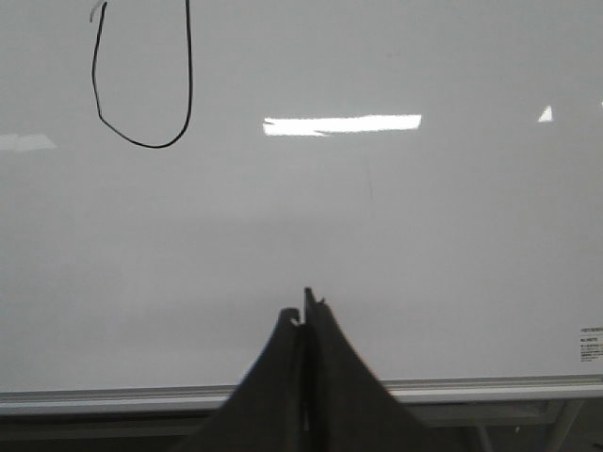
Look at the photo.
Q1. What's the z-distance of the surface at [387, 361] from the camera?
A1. About 373 mm from the camera.

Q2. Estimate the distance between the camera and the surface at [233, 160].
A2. 353 mm from the camera.

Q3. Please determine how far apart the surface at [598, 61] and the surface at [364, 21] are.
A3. My estimate is 173 mm.

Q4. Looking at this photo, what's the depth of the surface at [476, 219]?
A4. 356 mm, roughly.

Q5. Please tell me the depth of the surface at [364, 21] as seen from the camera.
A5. Around 339 mm.

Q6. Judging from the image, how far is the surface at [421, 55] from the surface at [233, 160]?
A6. Just about 159 mm.

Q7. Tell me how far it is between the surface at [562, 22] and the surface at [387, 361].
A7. Straight line: 284 mm.

